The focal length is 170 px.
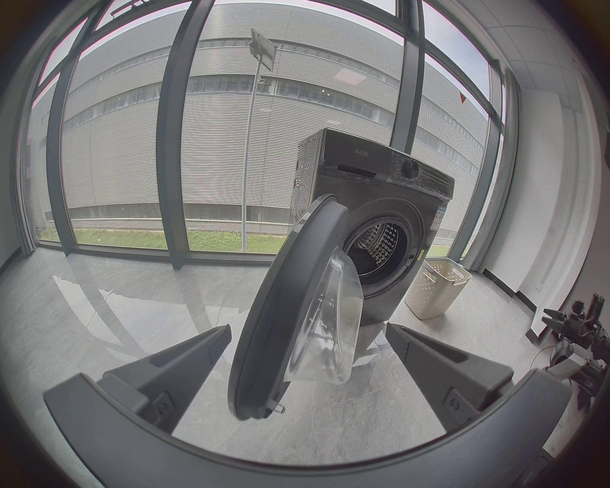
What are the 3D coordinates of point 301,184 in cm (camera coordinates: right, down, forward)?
(-1.1, -22.0, 58.9)

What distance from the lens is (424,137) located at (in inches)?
38.29

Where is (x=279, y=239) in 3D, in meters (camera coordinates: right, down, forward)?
(-0.178, -0.031, 1.205)

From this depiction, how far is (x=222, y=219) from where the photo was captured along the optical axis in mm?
1052

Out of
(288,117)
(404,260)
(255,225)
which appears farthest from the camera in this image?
(255,225)

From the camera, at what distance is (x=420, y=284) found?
90.3 cm

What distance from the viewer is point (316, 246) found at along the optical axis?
161 mm

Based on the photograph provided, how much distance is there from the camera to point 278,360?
0.14 m

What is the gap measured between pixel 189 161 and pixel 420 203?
1.23m

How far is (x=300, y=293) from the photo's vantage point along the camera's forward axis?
140mm

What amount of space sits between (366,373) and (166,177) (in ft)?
4.67

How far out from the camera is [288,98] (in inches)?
30.52

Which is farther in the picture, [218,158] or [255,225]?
[255,225]

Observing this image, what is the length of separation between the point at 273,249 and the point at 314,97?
1.07m

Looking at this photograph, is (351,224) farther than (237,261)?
No

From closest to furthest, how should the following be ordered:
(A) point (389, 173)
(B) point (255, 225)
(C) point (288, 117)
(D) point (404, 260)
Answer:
(A) point (389, 173)
(D) point (404, 260)
(C) point (288, 117)
(B) point (255, 225)

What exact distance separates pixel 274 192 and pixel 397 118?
1030 millimetres

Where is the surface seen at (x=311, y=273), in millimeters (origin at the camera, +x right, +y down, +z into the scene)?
(7, 26, 148)

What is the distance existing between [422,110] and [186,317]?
2045 mm

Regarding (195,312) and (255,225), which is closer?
(195,312)

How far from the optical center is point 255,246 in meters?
1.19

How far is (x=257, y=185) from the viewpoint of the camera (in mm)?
999

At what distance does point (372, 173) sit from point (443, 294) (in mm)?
898
